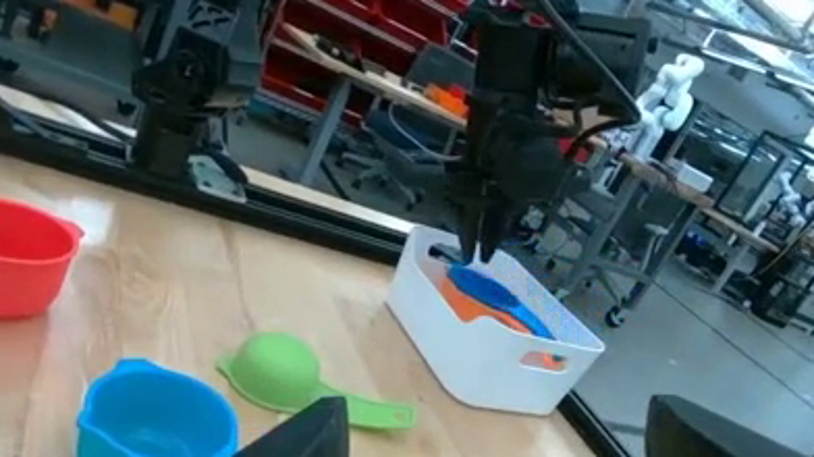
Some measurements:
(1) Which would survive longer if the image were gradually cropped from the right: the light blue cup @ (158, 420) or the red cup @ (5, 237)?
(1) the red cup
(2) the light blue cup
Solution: (1) the red cup
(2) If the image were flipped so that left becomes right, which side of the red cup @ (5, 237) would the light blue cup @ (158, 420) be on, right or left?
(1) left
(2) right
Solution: (1) left
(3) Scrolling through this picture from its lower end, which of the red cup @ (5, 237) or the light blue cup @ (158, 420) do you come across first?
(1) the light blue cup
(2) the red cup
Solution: (1) the light blue cup
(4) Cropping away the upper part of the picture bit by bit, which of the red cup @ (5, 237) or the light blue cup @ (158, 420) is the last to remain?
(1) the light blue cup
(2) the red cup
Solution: (1) the light blue cup
